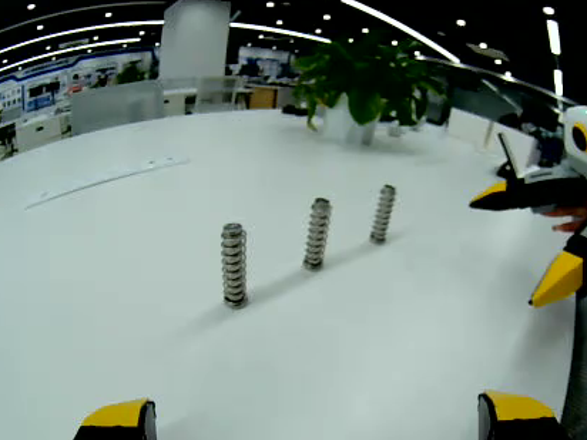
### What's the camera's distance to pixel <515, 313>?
20.8cm

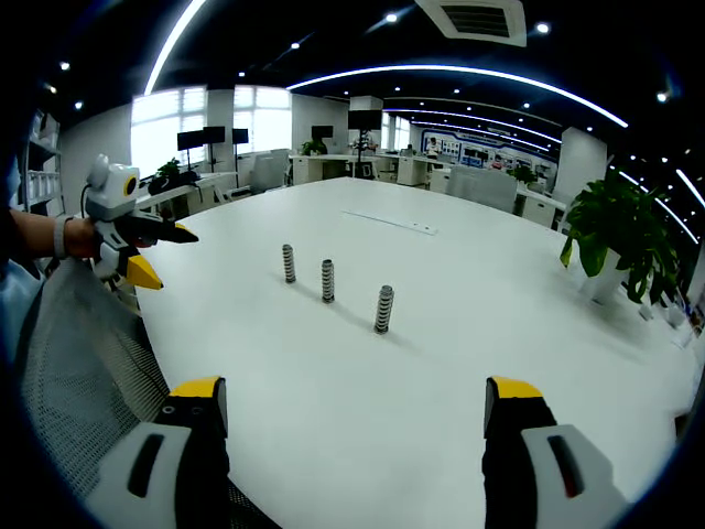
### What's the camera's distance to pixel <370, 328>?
26.7cm

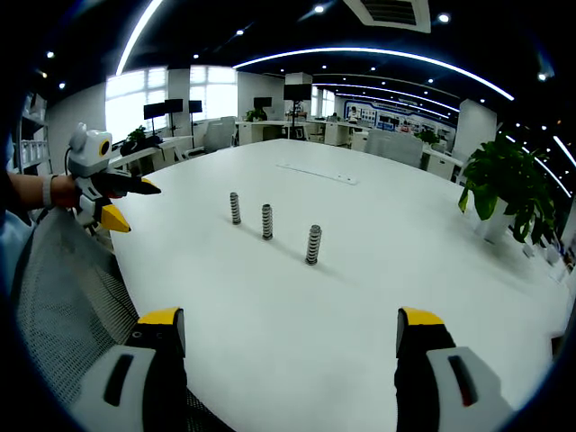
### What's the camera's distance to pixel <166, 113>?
339.0cm

